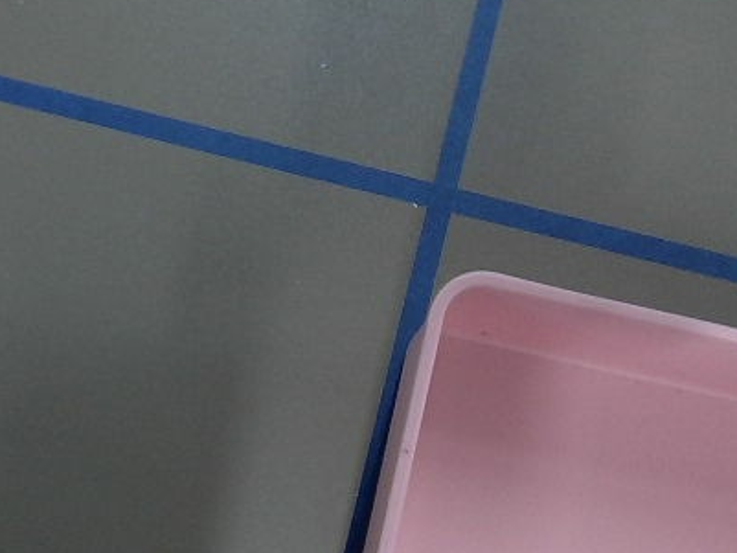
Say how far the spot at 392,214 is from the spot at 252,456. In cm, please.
11.2
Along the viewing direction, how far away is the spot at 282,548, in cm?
32.9
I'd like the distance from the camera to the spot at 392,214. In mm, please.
347
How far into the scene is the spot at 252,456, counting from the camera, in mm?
332
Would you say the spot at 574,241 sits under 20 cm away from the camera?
no
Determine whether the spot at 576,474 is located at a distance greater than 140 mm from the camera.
yes
